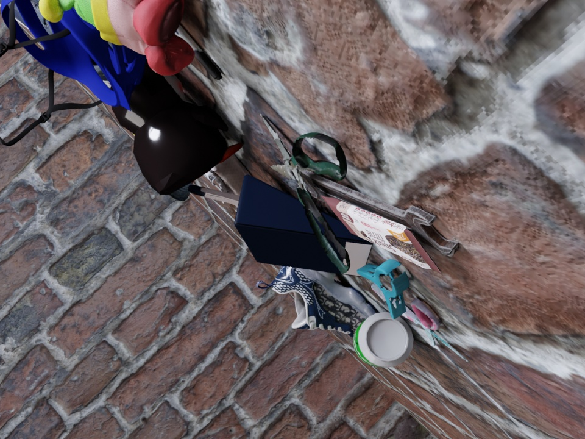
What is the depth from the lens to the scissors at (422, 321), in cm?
78.2
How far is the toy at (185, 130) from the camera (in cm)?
77.9
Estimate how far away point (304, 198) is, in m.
0.57
